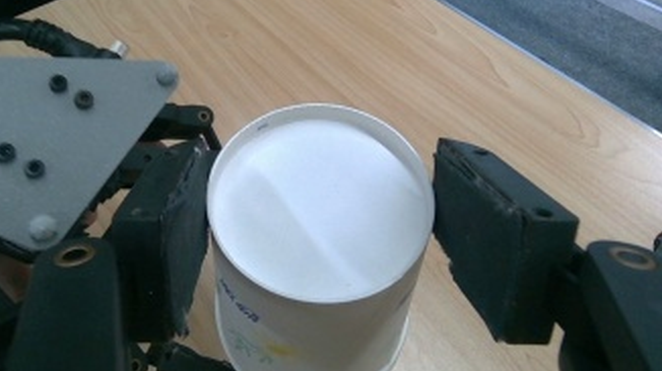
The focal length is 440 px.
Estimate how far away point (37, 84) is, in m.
0.113
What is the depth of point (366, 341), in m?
0.096
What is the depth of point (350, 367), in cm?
10.7
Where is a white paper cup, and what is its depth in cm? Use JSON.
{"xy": [321, 199], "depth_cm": 9.6}
